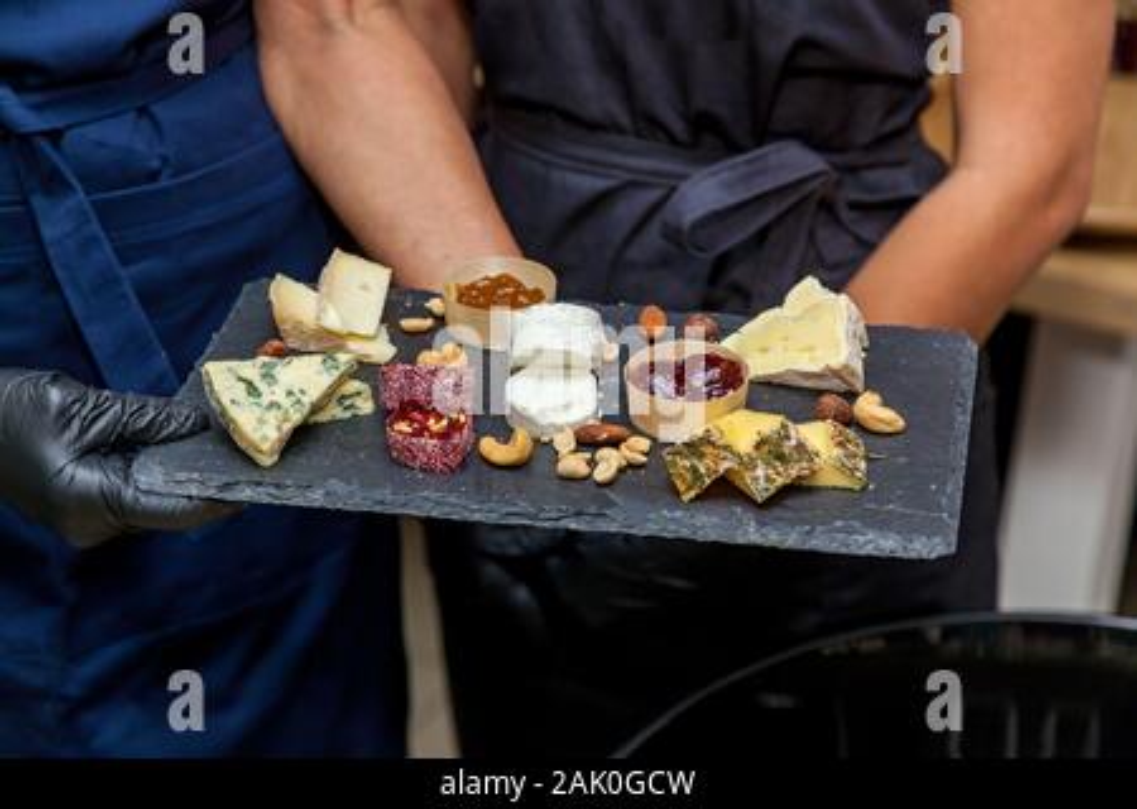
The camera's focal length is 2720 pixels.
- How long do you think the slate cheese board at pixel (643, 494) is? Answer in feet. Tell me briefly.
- About 1.2 feet, I think.
